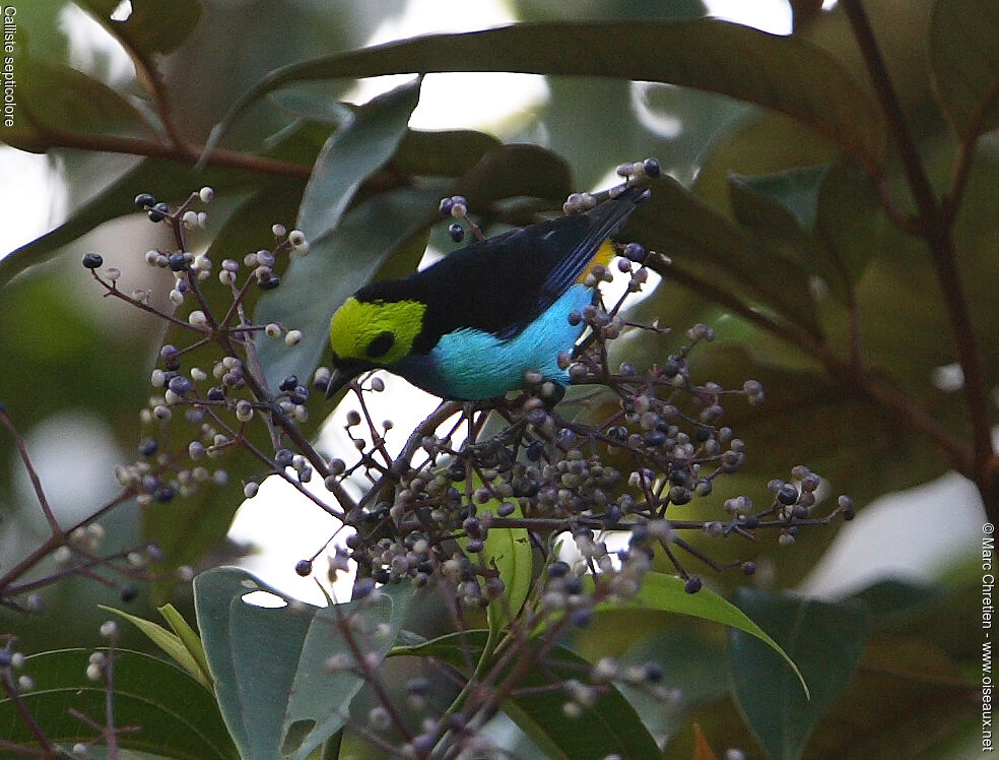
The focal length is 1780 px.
### What's the depth to the elongated leaf at (641,60)? Give it in cm. Roughly is fine.
about 61cm

### How wide is the bird, for grasping purposes? Give it in cm. Roughly is fine.
about 5cm

### Need depth of the bird from the camera. Give it in cm. Roughly is fine.
about 64cm

### How long is it, the bird? Give it in cm. Roughly is fine.
about 13cm

### The elongated leaf at (641,60) — how long is it? Give it in cm. Roughly is fine.
about 21cm

